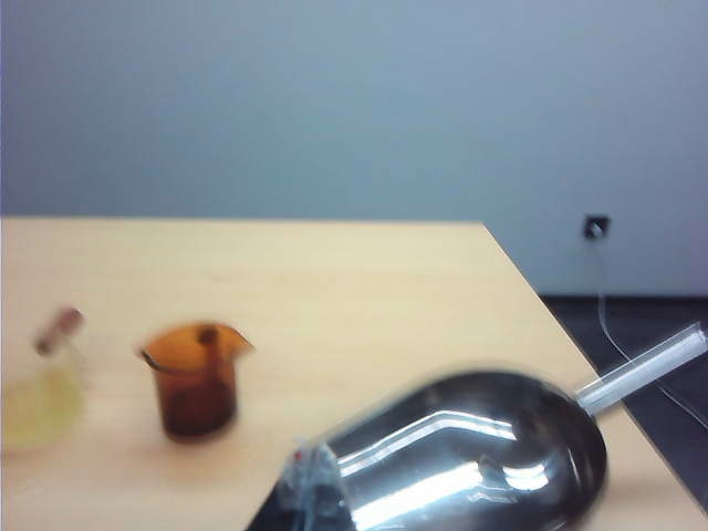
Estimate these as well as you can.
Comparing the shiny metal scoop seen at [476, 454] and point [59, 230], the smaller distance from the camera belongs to the shiny metal scoop seen at [476, 454].
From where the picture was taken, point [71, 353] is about 16 inches away.
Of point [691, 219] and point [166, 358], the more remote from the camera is point [691, 219].
